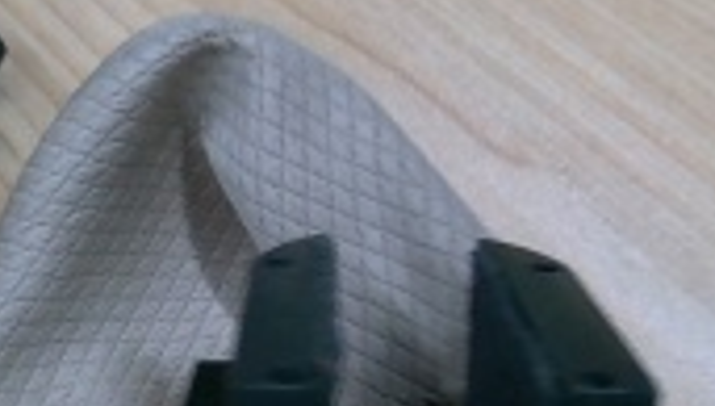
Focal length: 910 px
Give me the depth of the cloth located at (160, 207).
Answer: 111 mm
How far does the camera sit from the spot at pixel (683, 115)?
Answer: 164 mm
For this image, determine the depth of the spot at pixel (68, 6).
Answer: 187 mm
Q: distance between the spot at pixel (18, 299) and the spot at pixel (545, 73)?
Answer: 107 mm
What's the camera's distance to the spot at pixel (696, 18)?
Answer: 176 mm
